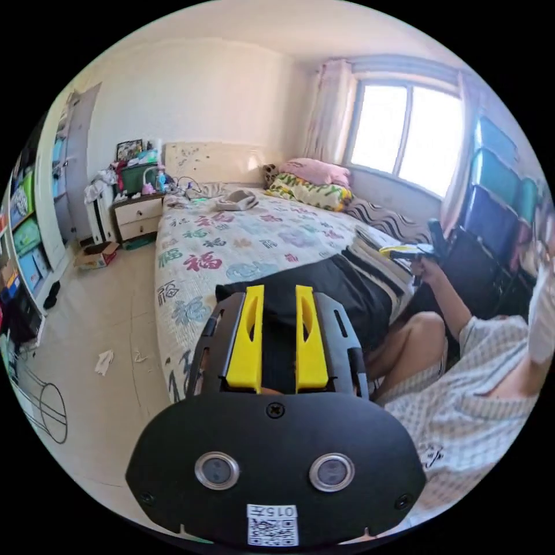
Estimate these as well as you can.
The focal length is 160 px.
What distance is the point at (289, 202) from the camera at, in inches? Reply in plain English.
The distance from the camera to the point at (289, 202) comes out to 54.4 in.
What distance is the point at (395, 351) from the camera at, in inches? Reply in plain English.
The distance from the camera to the point at (395, 351) comes out to 18.8 in.
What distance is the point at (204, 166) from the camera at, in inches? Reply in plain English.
The distance from the camera to the point at (204, 166) comes out to 60.9 in.
